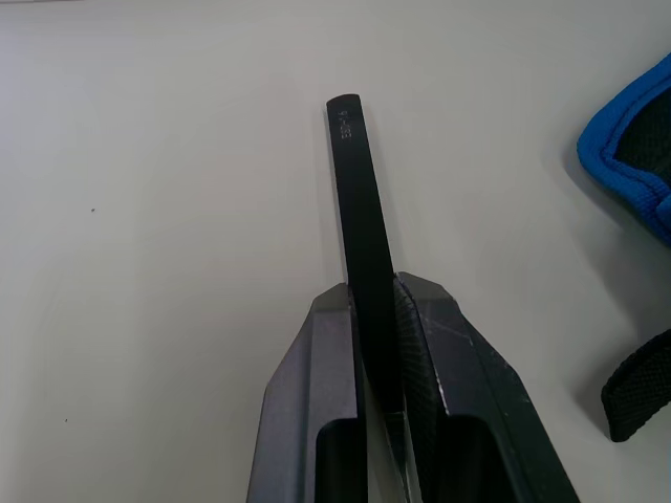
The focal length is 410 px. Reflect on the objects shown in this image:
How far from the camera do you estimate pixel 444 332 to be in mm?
70

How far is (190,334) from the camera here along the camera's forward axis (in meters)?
0.10

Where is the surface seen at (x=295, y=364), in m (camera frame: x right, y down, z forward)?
(-0.007, 0.019, 0.068)

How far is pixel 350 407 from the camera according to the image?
0.197ft

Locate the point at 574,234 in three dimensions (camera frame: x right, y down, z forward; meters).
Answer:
(0.066, -0.004, 0.113)

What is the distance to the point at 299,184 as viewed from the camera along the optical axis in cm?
12.2

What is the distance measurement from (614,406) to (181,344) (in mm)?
97

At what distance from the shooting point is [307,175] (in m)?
0.12

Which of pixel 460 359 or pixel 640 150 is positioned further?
pixel 640 150

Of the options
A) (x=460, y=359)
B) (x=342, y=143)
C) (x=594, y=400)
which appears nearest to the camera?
(x=460, y=359)

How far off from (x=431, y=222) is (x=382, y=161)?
0.082 ft

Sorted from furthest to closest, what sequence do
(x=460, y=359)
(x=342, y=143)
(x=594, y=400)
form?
(x=342, y=143) > (x=594, y=400) > (x=460, y=359)

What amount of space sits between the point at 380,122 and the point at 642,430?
105mm

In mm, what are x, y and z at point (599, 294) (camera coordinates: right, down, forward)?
(67, 11, 103)

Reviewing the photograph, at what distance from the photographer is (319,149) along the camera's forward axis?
12.8cm

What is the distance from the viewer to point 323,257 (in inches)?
4.40

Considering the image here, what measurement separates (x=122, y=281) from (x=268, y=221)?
42 millimetres

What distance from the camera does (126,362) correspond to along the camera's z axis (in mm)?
99

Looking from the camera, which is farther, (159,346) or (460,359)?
(159,346)

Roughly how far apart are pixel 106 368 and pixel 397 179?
0.302 ft

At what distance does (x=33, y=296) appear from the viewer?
108 mm
